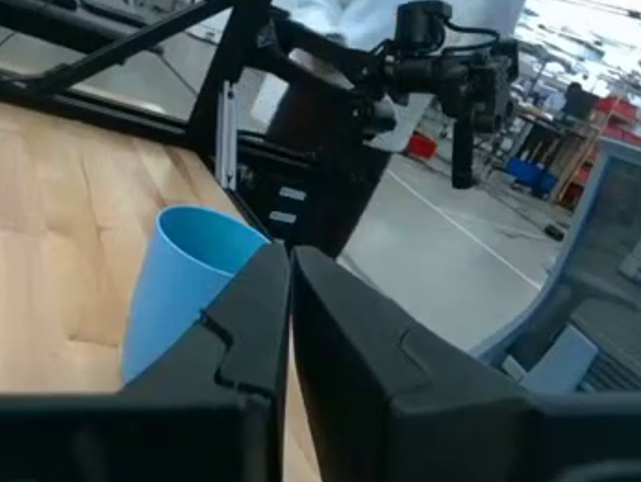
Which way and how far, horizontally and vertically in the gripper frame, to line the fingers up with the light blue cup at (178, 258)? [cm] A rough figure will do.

You'd move 4 centimetres to the left and 10 centimetres down.

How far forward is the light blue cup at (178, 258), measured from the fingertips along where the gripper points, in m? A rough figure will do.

Roughly 0.19 metres.

